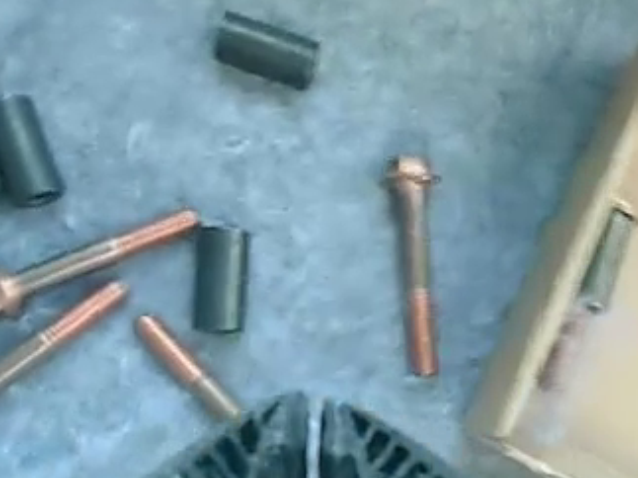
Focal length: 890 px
How much is the width of the sleeve (cm)? Round it.
Answer:
2 cm.
How far is the copper shank from where the picture was taken?
A) 15 cm
B) 60 cm
C) 31 cm
D) 8 cm
Answer:
C) 31 cm
How long is the sleeve in reality?
A) 7 cm
B) 4 cm
Answer:
B) 4 cm
What's the distance to the sleeve from the camera position?
A) 30 cm
B) 44 cm
Answer:
A) 30 cm
